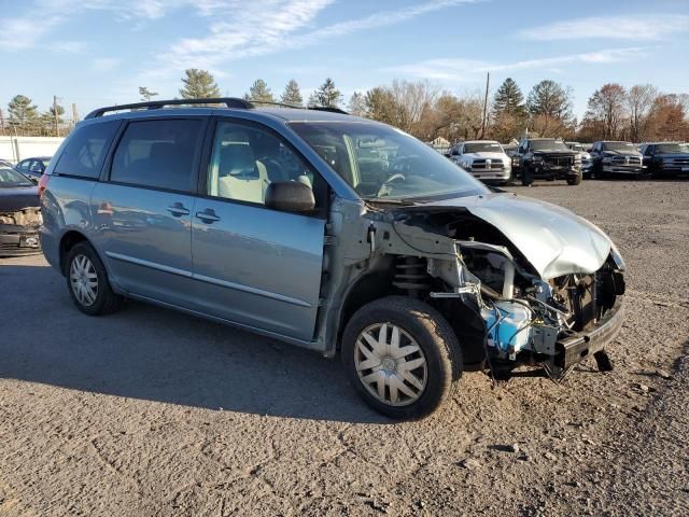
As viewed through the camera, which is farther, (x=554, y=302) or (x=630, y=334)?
(x=630, y=334)

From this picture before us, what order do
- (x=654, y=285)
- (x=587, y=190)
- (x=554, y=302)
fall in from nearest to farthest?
(x=554, y=302), (x=654, y=285), (x=587, y=190)

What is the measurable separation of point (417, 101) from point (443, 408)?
7609 cm

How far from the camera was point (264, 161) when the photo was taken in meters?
4.20

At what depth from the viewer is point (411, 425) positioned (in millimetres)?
3404

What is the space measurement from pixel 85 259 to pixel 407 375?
359 cm

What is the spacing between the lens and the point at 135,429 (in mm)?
3395

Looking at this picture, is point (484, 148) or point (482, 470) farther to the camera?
point (484, 148)

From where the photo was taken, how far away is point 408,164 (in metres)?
4.43

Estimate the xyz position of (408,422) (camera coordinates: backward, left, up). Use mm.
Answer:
(-3441, -382, -980)

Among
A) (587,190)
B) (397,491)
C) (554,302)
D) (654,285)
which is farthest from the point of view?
(587,190)

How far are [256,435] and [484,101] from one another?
66825 mm

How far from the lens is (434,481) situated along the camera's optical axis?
2838 mm

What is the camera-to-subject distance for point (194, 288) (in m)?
4.45

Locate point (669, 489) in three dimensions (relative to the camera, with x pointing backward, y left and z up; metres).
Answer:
(-2.72, -1.53, -1.09)

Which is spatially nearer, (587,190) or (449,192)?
(449,192)

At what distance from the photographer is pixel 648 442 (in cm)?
316

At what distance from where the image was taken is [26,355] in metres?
4.55

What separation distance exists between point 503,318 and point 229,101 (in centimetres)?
279

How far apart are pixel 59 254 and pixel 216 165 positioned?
244cm

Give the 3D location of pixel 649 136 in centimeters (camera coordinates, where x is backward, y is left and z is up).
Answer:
(-7344, -3887, 1556)

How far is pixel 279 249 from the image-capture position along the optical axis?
3.81 meters

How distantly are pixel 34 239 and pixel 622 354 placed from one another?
25.8 ft
